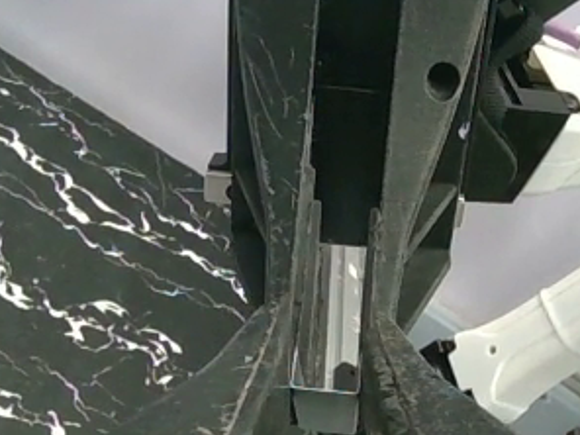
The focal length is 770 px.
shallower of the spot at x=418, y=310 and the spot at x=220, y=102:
the spot at x=418, y=310
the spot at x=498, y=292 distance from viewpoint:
91.8cm
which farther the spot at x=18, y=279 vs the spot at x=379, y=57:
the spot at x=18, y=279
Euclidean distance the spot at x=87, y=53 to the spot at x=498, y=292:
53.8cm
